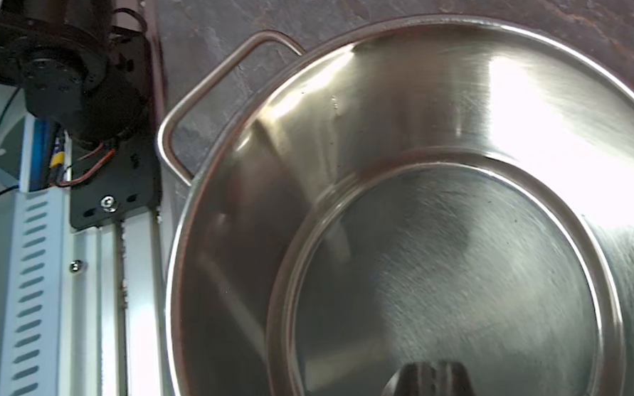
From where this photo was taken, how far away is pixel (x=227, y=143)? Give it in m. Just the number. 0.268
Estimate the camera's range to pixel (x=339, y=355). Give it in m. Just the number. 0.377
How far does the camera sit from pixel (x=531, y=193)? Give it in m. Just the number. 0.388
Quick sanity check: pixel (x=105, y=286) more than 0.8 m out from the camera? No.
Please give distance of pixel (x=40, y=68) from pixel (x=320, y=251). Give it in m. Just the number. 0.235
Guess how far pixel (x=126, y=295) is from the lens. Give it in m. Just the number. 0.446
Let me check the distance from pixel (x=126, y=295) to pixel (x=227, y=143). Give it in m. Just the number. 0.226
